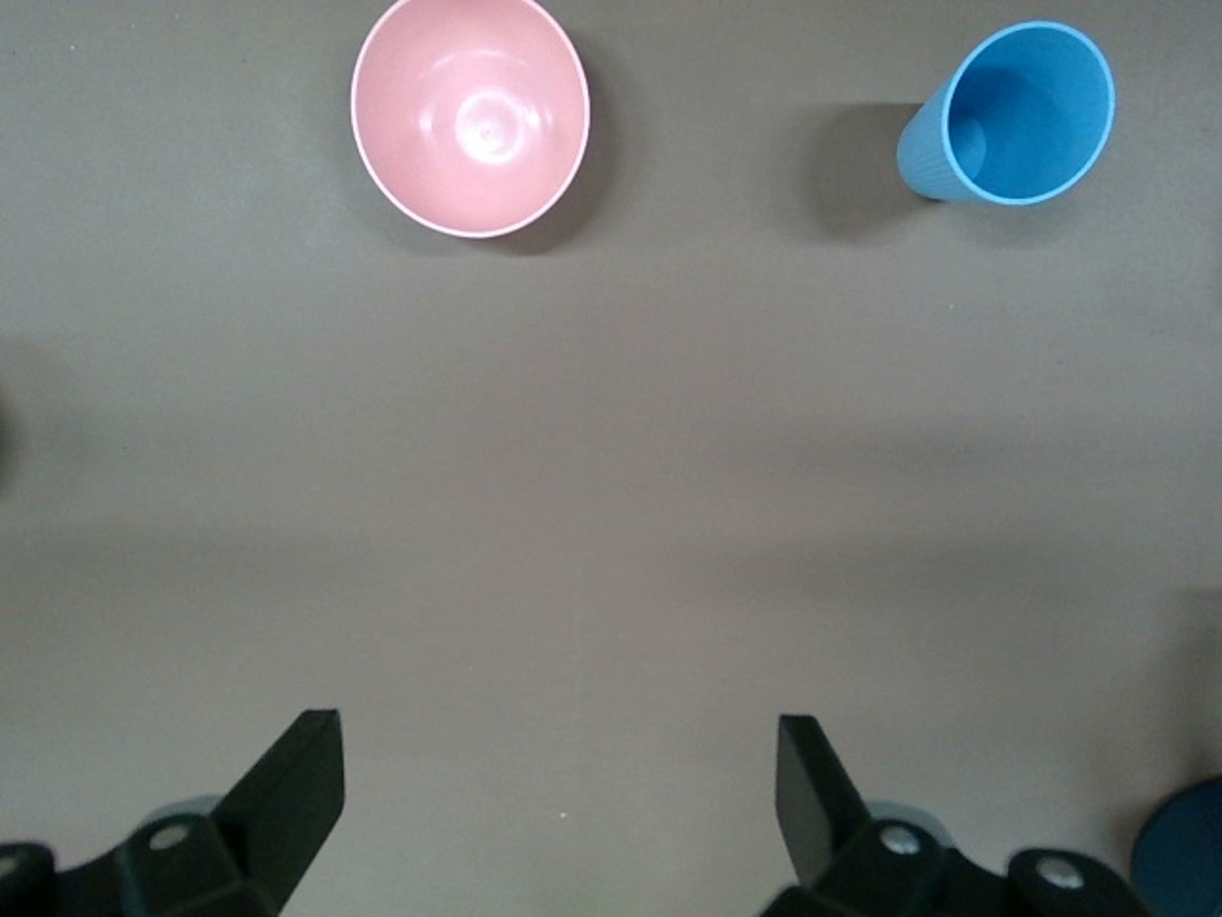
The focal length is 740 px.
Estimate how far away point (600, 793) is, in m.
0.58
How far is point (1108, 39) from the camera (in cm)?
44.3
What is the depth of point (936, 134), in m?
0.38
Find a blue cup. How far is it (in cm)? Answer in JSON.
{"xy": [1014, 121], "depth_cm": 42.4}
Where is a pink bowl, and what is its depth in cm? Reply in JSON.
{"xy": [472, 117], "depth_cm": 45.5}
